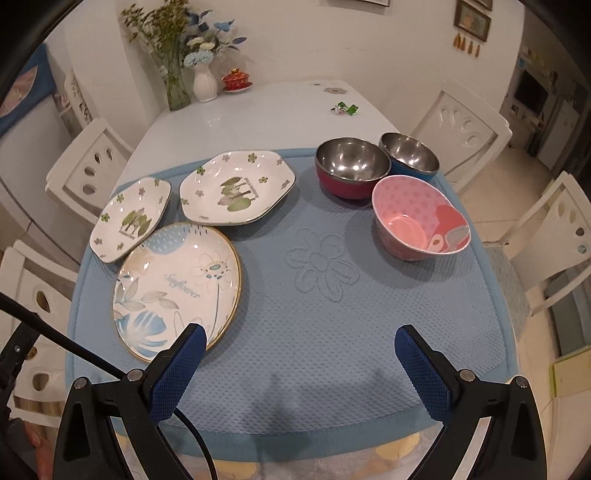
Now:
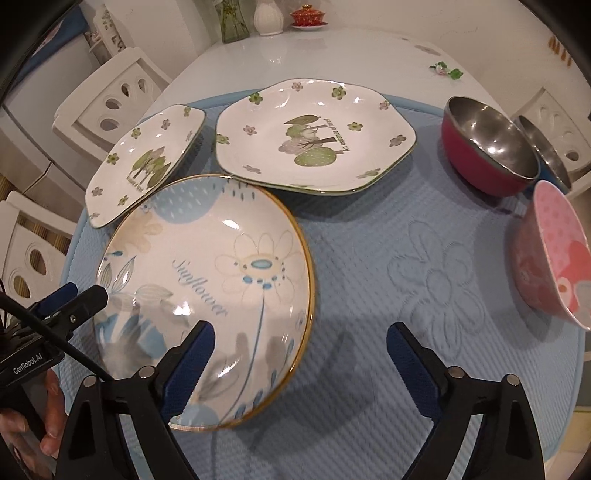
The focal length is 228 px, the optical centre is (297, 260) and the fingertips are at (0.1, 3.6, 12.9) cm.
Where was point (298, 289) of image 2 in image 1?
[234, 272]
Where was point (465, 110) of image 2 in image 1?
[334, 148]
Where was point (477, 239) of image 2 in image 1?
[347, 229]
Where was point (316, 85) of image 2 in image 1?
[237, 155]
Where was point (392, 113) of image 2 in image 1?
[284, 166]
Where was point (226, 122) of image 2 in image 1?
[185, 190]
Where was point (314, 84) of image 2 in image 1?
[236, 154]
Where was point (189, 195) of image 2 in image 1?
[169, 237]
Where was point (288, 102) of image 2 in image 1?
[221, 170]
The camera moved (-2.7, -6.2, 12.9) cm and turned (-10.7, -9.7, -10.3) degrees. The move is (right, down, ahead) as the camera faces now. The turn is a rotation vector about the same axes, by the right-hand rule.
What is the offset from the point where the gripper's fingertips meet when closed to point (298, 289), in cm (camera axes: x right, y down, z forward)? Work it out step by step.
Same point in image 1: (234, 272)
Lens distortion: small
With the camera's turn undone = (234, 272) rotated by (10.7, 9.7, 10.3) degrees = (276, 222)
Disparity in y = 222 − 289 = -67 px
Pixels from centre = 222 − 260 = -38 px
Depth = (focal length × move down − pixels from centre × move ahead) ÷ disparity = (228 × (-6.2) − (-38) × 12.9) ÷ (-67) = (-1413.6 − (-490.2)) ÷ (-67) = -923.4 ÷ (-67) = 13.8 cm
Right of the camera = (x − centre x) × depth ÷ focal length = (298 − 297) × 13.8 ÷ 228 = 0.1 cm
Down from the camera = (y − centre y) × depth ÷ focal length = (289 − 260) × 13.8 ÷ 228 = 1.8 cm
Offset = (right, down, depth) − fingertips = (0.1, 1.8, 13.8) − (0.1, 3.6, 12.9) = (0.0, -1.8, 0.9) cm
Would closing now pinch that exact spot? maybe
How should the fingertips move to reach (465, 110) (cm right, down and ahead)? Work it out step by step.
Same point in image 1: (334, 148)
Lens distortion: too large to triangulate
Estimated depth ≈ 15.1 cm
Right of the camera ≈ 17.8 cm
Down from the camera ≈ -15.9 cm
Offset = (right, down, depth) − fingertips = (17.8, -15.9, 15.1) − (0.1, 3.6, 12.9) = (17.7, -19.5, 2.2) cm
Would closing now pinch that exact spot? no
